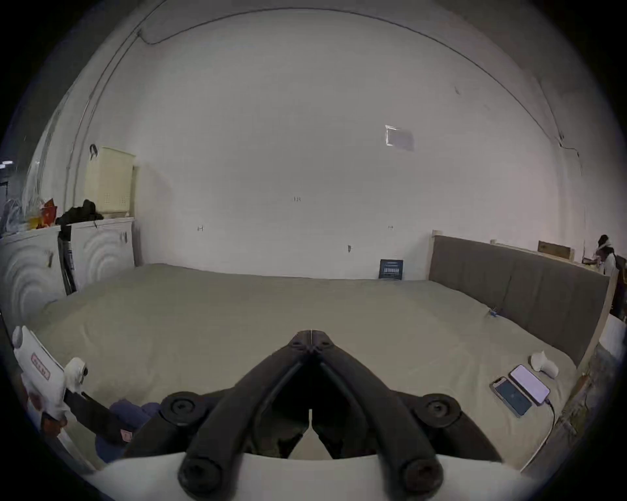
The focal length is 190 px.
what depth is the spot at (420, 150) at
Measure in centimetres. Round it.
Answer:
Roughly 105cm from the viewpoint.
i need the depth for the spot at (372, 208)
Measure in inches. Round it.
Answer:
43in, roughly.
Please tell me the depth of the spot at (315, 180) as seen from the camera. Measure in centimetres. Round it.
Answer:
Close to 106cm.
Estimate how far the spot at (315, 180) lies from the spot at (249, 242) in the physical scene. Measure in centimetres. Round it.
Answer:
Around 55cm.
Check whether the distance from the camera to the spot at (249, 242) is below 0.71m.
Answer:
no
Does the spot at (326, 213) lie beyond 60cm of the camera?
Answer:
yes
